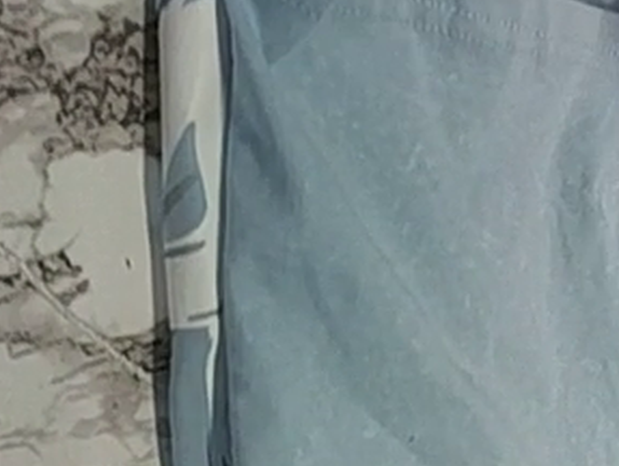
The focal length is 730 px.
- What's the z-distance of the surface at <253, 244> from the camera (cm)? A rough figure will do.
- Somewhere near 16 cm.
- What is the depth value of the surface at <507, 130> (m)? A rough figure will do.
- Roughly 0.21 m from the viewpoint.
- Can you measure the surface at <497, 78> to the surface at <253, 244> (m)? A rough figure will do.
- Roughly 0.09 m in a straight line.
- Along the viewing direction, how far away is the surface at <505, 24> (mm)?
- The camera is 205 mm from the surface at <505, 24>.
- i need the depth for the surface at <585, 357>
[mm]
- 249 mm, roughly.
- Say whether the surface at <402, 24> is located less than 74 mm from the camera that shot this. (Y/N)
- N
